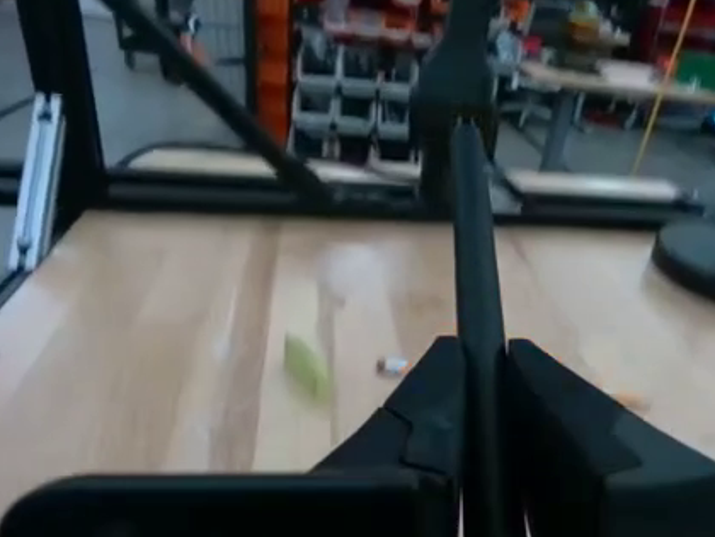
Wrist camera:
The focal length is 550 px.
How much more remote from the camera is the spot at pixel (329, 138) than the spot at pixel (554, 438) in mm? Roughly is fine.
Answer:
2073 mm
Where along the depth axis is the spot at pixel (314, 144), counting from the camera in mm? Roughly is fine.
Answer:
2191 mm
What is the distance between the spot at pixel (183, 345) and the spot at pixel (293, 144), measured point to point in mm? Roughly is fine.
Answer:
1894 mm
